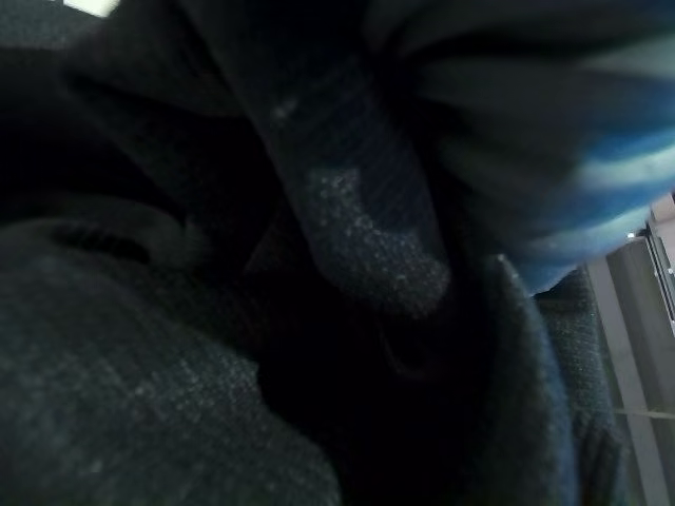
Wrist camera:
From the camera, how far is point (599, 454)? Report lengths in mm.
Close to 66mm.
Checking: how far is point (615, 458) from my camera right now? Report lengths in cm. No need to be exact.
It's roughly 7cm from the lens.
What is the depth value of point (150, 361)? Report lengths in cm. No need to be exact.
Point (150, 361) sits about 7cm away.
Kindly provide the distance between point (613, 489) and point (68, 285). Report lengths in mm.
It comes to 125mm.
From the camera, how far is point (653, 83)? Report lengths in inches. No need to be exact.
Around 2in.
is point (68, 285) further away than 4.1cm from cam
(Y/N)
Y
